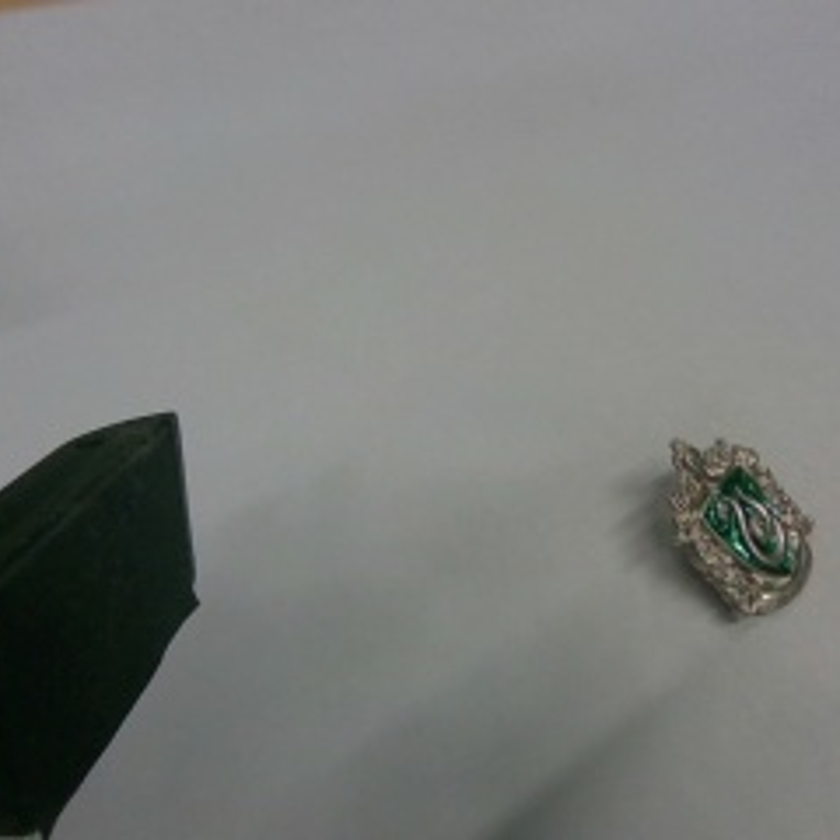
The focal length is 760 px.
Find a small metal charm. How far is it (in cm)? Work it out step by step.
Pixel: (743, 526)
Endpoints: (672, 448), (793, 593)
Apparent size = √((793 − 672)² + (593 − 448)²) = 189 px
True size ≈ 3.8 cm
Depth = focal length × true size ÷ apparent size = 760 × 3.8 ÷ 189 = 15.3 cm
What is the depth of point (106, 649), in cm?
7.3
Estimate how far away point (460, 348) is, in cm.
19.2
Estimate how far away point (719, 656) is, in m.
0.15
